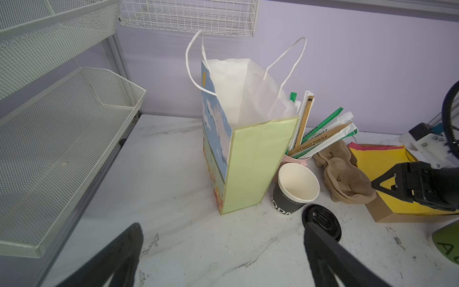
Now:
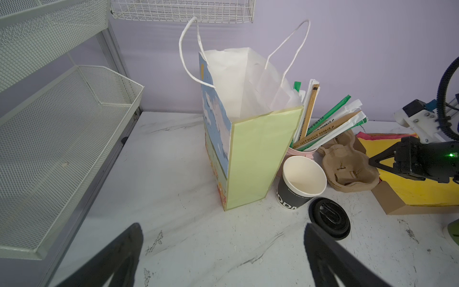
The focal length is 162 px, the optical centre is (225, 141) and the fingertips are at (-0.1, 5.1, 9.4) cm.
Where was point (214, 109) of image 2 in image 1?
[214, 116]
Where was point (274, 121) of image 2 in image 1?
[272, 129]
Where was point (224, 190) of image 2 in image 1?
[221, 194]
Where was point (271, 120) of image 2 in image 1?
[269, 128]
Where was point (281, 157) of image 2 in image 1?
[276, 164]
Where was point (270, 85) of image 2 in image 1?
[268, 95]
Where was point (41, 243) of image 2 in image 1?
[43, 240]
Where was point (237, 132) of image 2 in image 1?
[237, 138]
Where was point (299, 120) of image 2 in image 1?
[294, 129]
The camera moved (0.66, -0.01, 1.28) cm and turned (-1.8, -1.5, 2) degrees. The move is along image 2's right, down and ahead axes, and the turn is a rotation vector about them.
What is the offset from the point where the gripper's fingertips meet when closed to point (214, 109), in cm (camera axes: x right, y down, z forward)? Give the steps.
Match in image 1: (214, 116)
Lens distortion: small
With the camera's turn undone = (214, 116) rotated by (1.8, 1.5, -2) degrees = (217, 111)
Parallax in x = 217 - 214 = 3 px, too small to triangulate
Estimated depth ≈ 27.8 cm
Right of the camera ≈ -1.9 cm
Down from the camera ≈ -5.0 cm
Offset = (right, down, depth) - fingertips = (-1.9, -5.0, 27.8) - (-0.1, 5.1, 9.4) = (-1.8, -10.1, 18.4) cm
Would the fingertips close on that exact spot? no
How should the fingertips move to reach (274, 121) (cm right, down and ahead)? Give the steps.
Match in image 1: (272, 129)
Lens distortion: small
With the camera's turn undone = (272, 129) rotated by (1.8, 1.5, -2) degrees = (276, 122)
Parallax in x = 276 - 274 = 2 px, too small to triangulate
Estimated depth ≈ 22.0 cm
Right of the camera ≈ 6.7 cm
Down from the camera ≈ -2.5 cm
Offset = (right, down, depth) - fingertips = (6.7, -2.5, 22.0) - (-0.1, 5.1, 9.4) = (6.8, -7.6, 12.6) cm
Would the fingertips close on that exact spot? no
